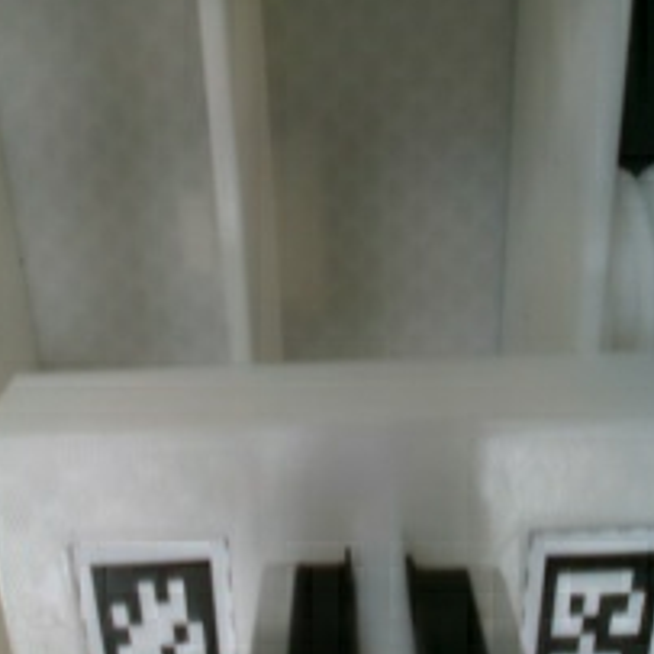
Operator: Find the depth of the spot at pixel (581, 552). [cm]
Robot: Its depth is about 6.9 centimetres.
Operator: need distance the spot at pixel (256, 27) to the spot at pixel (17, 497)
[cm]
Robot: Best guess: 6.7 centimetres.
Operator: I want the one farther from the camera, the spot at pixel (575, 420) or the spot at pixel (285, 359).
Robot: The spot at pixel (285, 359) is more distant.
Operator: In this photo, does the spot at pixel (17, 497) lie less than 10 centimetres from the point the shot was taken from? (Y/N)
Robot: Y
